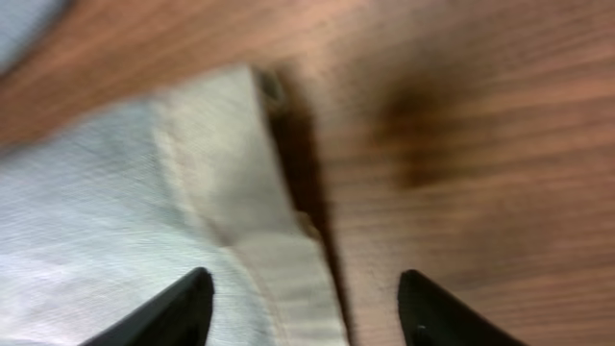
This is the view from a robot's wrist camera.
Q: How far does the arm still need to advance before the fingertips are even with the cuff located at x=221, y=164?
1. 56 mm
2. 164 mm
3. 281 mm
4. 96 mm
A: 1.
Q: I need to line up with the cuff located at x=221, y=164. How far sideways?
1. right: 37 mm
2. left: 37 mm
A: 2.
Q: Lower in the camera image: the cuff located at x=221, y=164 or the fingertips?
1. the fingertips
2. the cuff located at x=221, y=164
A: 1.
